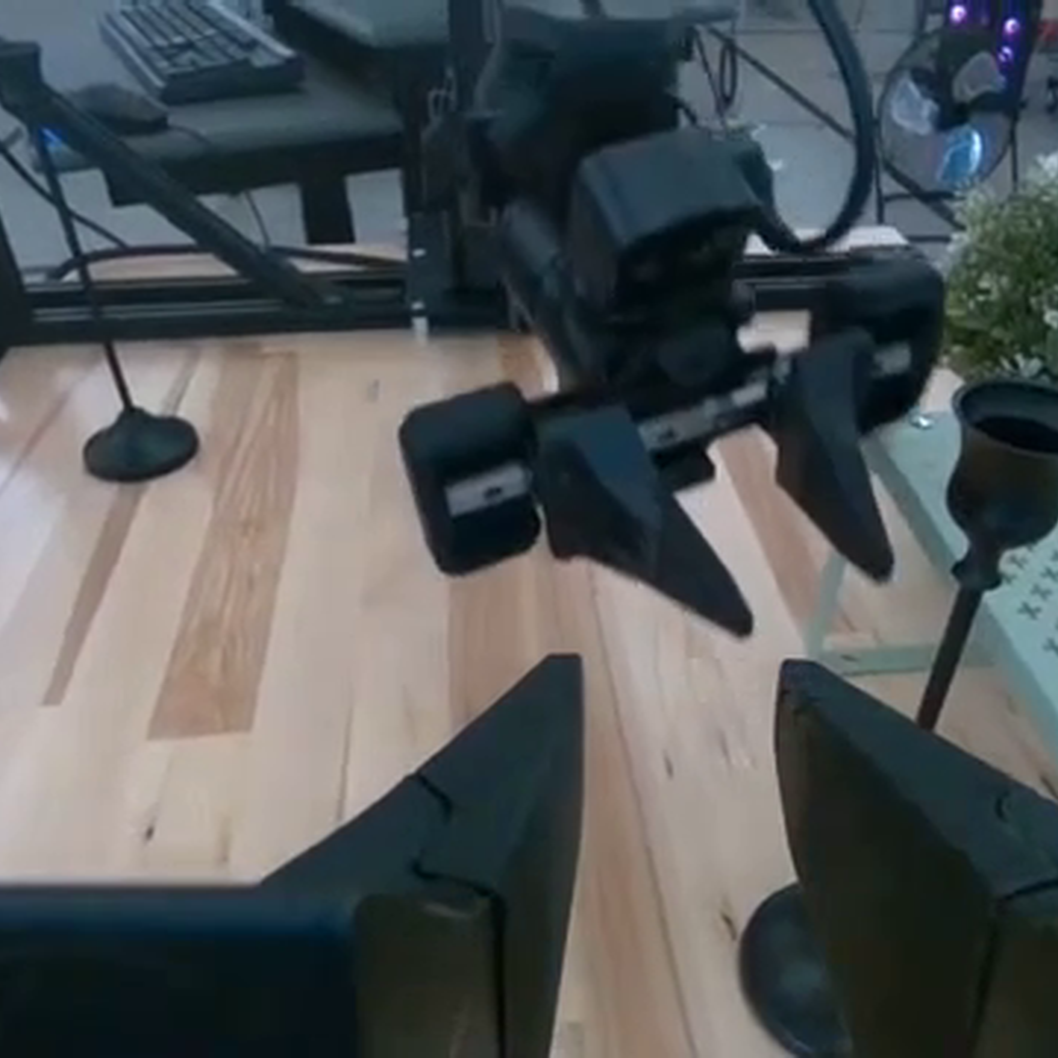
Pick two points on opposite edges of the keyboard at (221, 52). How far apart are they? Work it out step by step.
True size: about 19.4 cm
Opposite edges: (116, 52), (295, 52)
Apparent size = 295 - 116 = 179 px
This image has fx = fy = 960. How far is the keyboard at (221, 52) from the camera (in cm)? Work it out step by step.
Depth = focal length * true size / apparent size = 960 * 19.4 / 179 = 104.0 cm
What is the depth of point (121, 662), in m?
0.446
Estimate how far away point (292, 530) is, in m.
0.528
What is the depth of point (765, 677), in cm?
45.1
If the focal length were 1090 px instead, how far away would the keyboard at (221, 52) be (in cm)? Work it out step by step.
Depth = focal length * true size / apparent size = 1090 * 19.4 / 179 = 118.1 cm
